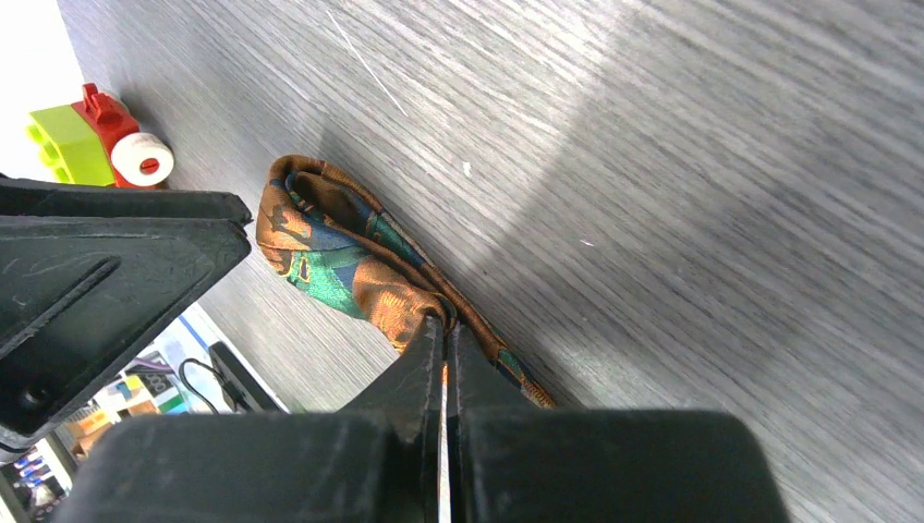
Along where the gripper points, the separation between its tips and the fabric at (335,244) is 18 mm.
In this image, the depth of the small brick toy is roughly 242 mm.
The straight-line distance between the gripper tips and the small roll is 206 mm.
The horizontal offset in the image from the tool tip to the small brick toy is 183 mm to the left.
